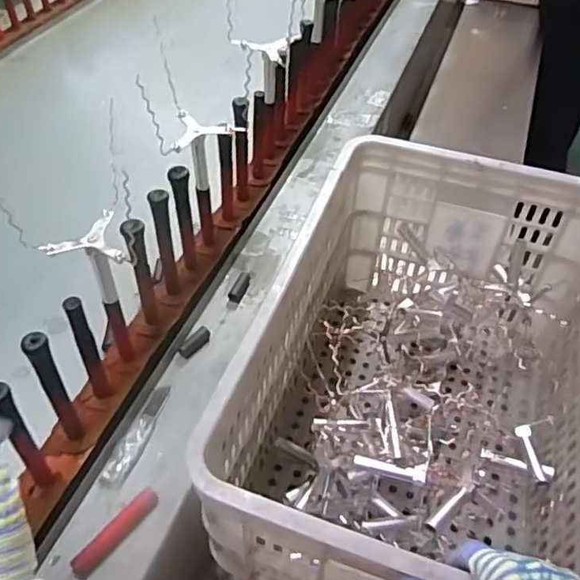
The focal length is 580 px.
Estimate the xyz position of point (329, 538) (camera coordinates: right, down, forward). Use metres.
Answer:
(0.029, 0.185, 0.432)

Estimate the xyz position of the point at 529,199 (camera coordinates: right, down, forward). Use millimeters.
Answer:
(319, -120, 786)

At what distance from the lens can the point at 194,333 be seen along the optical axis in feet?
2.26

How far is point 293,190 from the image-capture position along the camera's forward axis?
912 mm

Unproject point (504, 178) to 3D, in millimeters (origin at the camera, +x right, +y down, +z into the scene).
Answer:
(282, -146, 777)

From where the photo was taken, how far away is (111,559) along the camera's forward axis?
518mm

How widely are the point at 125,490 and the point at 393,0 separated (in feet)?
4.49

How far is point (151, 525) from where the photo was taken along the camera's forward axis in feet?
1.77

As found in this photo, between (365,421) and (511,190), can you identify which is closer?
(365,421)

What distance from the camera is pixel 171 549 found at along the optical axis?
649mm

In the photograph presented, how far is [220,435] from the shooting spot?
0.52 metres

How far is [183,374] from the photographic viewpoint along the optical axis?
66.0 cm

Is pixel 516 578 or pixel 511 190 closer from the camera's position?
pixel 516 578

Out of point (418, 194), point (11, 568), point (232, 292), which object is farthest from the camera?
point (418, 194)

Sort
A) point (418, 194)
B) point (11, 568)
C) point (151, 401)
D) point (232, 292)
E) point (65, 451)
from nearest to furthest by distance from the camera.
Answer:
point (11, 568) < point (65, 451) < point (151, 401) < point (232, 292) < point (418, 194)

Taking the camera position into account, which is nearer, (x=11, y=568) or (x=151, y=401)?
(x=11, y=568)

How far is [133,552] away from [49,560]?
72mm

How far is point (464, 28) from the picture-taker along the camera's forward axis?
6.326 ft

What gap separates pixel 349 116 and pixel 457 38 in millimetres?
994

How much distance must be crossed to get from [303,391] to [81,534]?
367mm

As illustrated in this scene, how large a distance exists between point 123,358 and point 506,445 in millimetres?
513

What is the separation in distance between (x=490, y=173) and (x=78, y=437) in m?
0.59

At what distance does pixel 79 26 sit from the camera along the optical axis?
1331 mm
